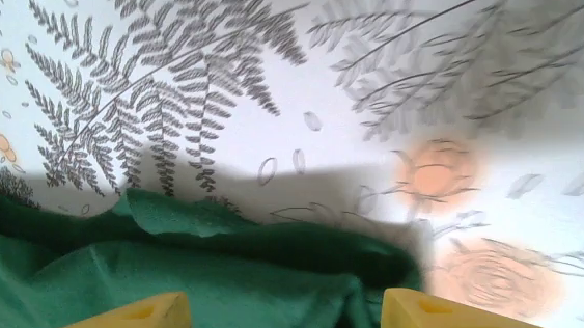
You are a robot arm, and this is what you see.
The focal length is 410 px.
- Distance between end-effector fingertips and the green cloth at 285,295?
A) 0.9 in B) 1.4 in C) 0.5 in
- B
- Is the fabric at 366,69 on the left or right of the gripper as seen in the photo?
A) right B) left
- A
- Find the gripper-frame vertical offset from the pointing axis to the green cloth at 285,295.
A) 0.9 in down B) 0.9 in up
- A
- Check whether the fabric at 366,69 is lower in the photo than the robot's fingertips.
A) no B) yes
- A
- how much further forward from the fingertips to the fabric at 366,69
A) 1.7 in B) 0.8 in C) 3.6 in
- A
